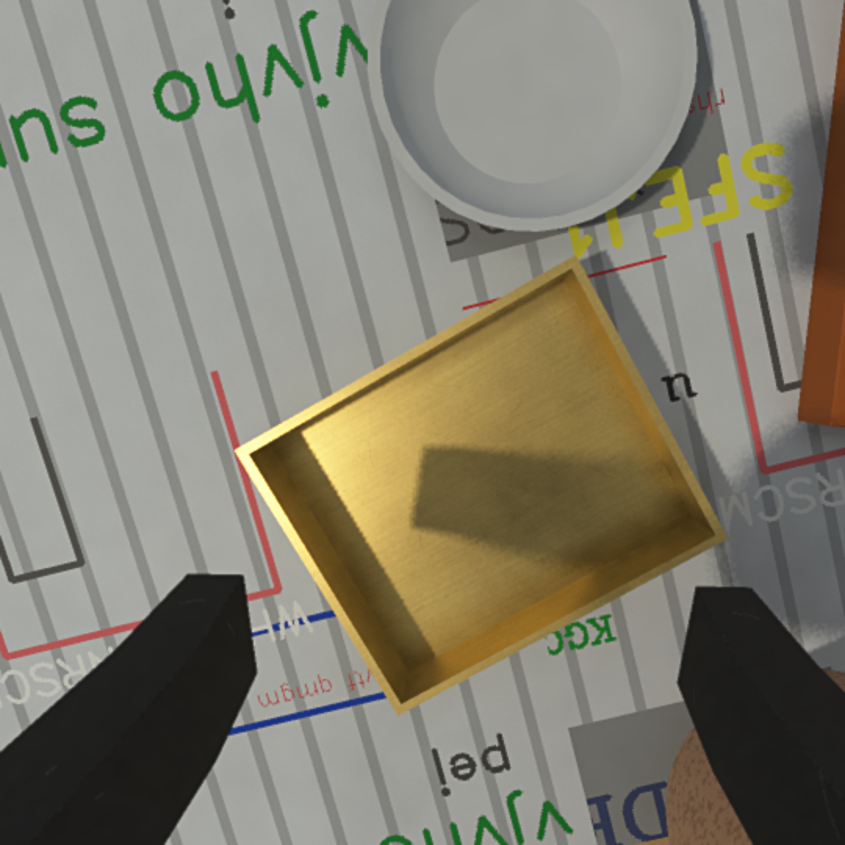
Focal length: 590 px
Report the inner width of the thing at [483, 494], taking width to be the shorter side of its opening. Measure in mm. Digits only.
76
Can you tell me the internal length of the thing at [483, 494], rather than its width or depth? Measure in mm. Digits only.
92
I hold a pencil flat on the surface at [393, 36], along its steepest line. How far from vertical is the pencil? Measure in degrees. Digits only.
33
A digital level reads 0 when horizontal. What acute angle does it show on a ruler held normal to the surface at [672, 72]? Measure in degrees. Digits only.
32
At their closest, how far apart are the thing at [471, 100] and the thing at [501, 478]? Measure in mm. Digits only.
7
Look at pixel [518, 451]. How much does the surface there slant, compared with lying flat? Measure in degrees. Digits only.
0
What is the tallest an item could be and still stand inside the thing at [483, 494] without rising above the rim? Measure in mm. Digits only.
16
